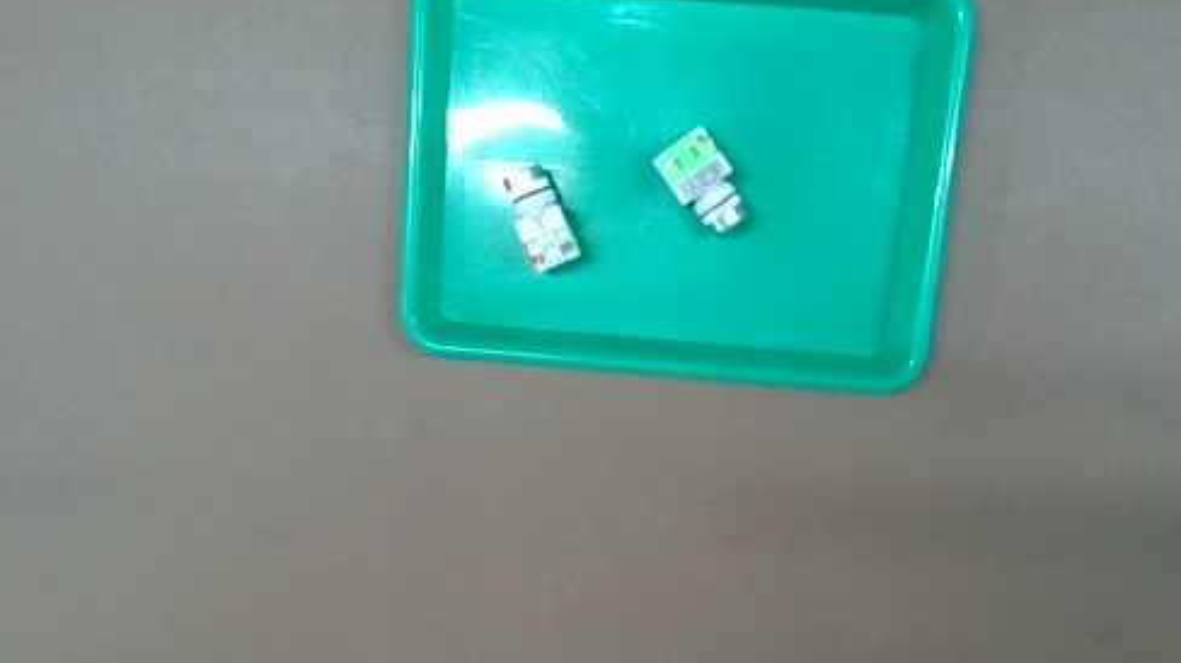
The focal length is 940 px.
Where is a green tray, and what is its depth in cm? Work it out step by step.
Location: (569, 61)
Opposite edges: (409, 141), (949, 186)
Apparent size = √((949 − 409)² + (186 − 141)²) = 542 px
Real size ≈ 33.5 cm
Depth = focal length × real size ÷ apparent size = 940 × 33.5 ÷ 542 = 58.1 cm
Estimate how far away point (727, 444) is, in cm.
63.3
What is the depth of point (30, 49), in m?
0.605
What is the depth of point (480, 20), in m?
0.588
